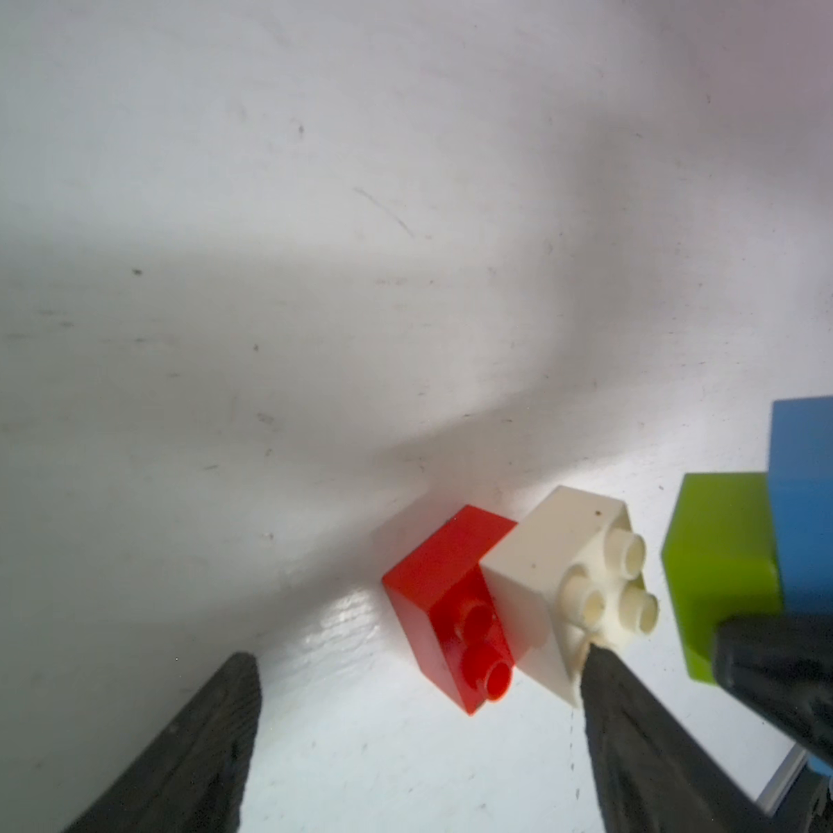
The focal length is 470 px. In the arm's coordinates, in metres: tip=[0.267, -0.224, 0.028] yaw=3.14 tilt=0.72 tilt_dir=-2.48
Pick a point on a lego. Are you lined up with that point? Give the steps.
Lego: at (437, 591)
Spot straight below the gripper: (376, 632)
Gap right in the image ≈ 0.005 m
Gap up in the image ≈ 0.014 m
Image right, in the arm's axes = (cos(yaw), sin(yaw)) = (cos(3.14), sin(3.14)) = (-1.000, 0.002)
Image up, in the arm's axes = (-sin(yaw), cos(yaw)) = (-0.002, -1.000)
Move = gap right × image right + gap up × image up = 0.005 × (-1.000, 0.002) + 0.014 × (-0.002, -1.000) = (-0.005, -0.014) m
New position = tip + move = (0.267, -0.224) + (-0.005, -0.014) = (0.262, -0.238) m
Distance to move = √((-0.005)² + (-0.014)²) = 0.015 m
Lined up (within 0.02 m)? 0.015 < 0.02, so yes
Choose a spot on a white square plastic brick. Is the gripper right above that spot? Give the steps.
White square plastic brick: at (562, 570)
Spot straight below the gripper: (376, 632)
Gap right in the image ≈ 0.021 m
Gap up in the image ≈ 0.021 m
Image right, in the arm's axes = (cos(yaw), sin(yaw)) = (cos(3.14), sin(3.14)) = (-1.000, 0.002)
Image up, in the arm's axes = (-sin(yaw), cos(yaw)) = (-0.002, -1.000)
Move = gap right × image right + gap up × image up = 0.021 × (-1.000, 0.002) + 0.021 × (-0.002, -1.000) = (-0.021, -0.021) m
New position = tip + move = (0.267, -0.224) + (-0.021, -0.021) = (0.246, -0.245) m
Distance to move = √((-0.021)² + (-0.021)²) = 0.030 m
Lined up (within 0.02 m)? 0.030 ≥ 0.02, so no
